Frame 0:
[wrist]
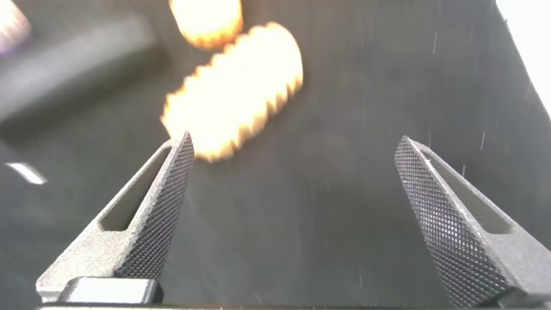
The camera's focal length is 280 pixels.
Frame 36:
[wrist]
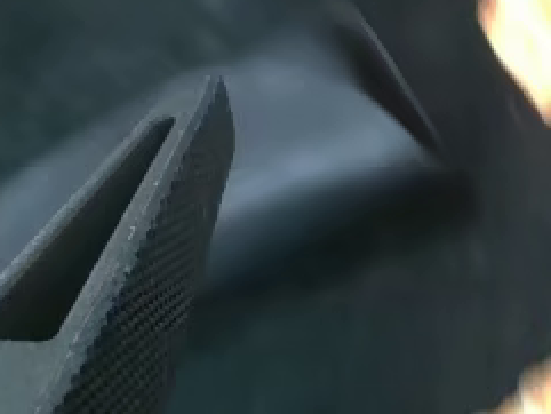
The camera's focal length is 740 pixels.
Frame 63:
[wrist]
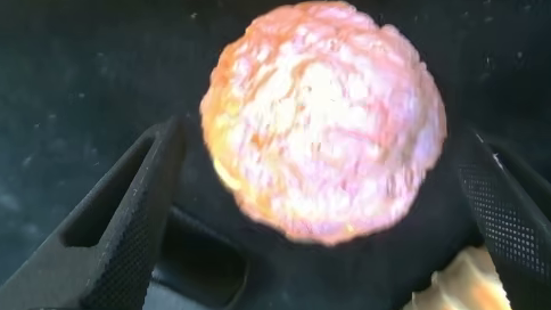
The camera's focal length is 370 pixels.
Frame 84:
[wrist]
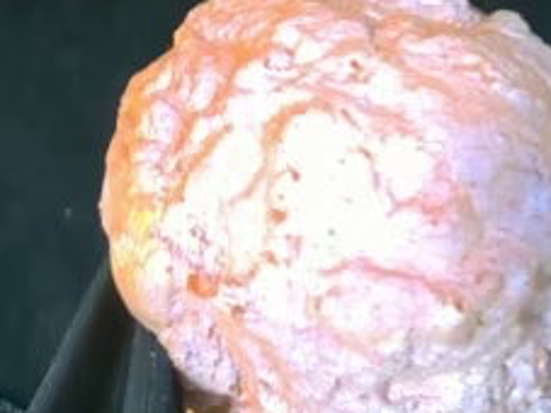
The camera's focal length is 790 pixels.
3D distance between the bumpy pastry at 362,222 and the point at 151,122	28 millimetres
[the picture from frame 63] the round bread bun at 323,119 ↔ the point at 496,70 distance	82 millimetres
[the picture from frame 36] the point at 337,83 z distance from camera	232 millimetres
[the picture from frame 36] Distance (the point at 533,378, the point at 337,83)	115 millimetres
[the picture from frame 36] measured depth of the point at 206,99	120 millimetres
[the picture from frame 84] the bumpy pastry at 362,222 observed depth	76 millimetres
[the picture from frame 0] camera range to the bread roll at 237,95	251 millimetres
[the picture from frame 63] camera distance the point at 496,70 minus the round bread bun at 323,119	42 millimetres
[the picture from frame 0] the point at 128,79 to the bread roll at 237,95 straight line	148 millimetres
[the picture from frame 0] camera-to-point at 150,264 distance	85 millimetres
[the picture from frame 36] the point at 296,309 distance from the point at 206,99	155 millimetres
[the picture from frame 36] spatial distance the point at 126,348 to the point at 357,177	137 millimetres
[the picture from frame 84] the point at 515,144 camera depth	79 millimetres
